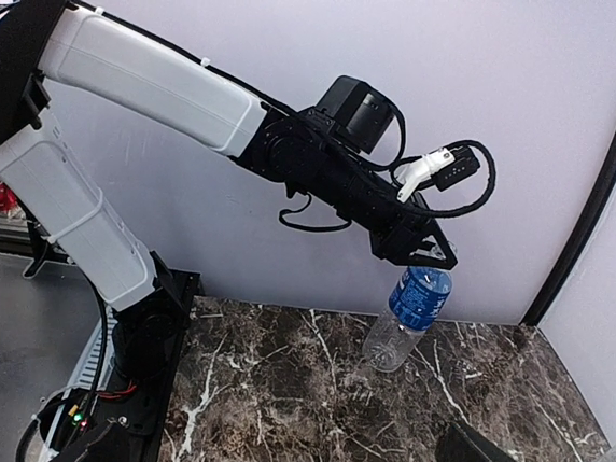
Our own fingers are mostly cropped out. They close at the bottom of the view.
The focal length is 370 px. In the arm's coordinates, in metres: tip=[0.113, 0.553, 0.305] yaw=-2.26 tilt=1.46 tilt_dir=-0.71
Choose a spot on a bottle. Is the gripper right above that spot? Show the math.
Bottle: at (419, 295)
Spot straight below the gripper: below the image
Gap right in the image ≈ 0.178 m
Gap up in the image ≈ 0.266 m
Image right, in the arm's axes = (cos(yaw), sin(yaw)) = (cos(-2.26), sin(-2.26)) = (-0.636, -0.772)
Image up, in the arm's axes = (-sin(yaw), cos(yaw)) = (0.772, -0.636)
Move = gap right * image right + gap up * image up = 0.178 * (-0.636, -0.772) + 0.266 * (0.772, -0.636) = (0.092, -0.307) m
New position = tip + move = (0.113, 0.553) + (0.092, -0.307) = (0.205, 0.246) m
Distance to move = sqrt(0.092^2 + (-0.307)^2) = 0.320 m
Lined up (within 0.02 m)? 0.320 >= 0.02, so no
